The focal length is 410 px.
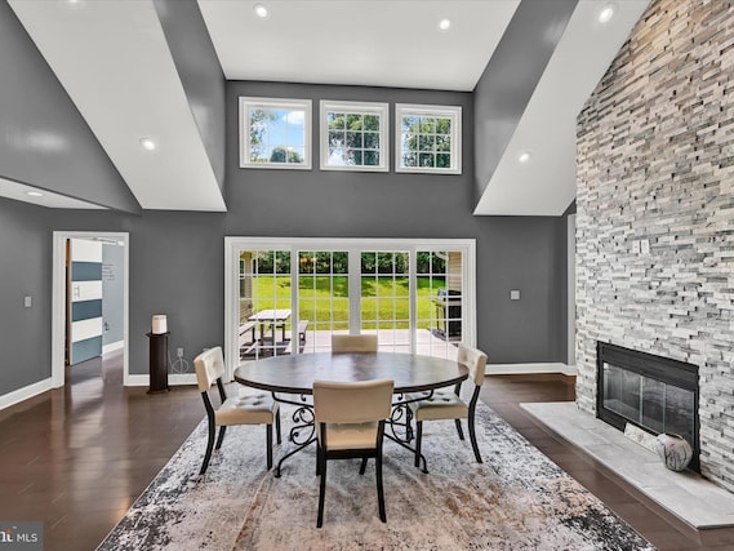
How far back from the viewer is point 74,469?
3.11 m

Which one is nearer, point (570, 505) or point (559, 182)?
point (570, 505)

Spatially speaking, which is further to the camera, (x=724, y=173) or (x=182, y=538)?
(x=724, y=173)

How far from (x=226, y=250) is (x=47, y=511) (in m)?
3.56

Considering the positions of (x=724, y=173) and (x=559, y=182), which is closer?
(x=724, y=173)

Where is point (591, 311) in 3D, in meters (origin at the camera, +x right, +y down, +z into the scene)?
(2.32, 0.37, 4.25)

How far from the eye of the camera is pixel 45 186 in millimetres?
3629

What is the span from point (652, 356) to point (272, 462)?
3192 millimetres

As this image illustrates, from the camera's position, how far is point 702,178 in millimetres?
2899

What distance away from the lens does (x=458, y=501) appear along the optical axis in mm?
2642

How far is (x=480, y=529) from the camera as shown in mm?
2353

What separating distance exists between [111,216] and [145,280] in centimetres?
95

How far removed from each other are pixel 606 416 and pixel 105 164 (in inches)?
232

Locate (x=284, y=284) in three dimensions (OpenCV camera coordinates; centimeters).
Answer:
(-117, 13, 581)

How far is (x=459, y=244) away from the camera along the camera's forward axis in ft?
19.6

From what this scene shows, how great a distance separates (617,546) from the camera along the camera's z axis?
7.24 feet

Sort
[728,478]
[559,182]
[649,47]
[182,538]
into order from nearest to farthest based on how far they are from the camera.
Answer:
[182,538], [728,478], [649,47], [559,182]

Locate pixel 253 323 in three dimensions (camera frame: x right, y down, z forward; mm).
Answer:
(-1610, 676, 5809)

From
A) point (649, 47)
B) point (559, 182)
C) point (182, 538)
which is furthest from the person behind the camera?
point (559, 182)

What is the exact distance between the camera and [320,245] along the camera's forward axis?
5.82m

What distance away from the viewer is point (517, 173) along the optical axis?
516cm

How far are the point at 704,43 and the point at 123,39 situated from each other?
4.39m

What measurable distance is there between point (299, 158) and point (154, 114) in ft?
6.96
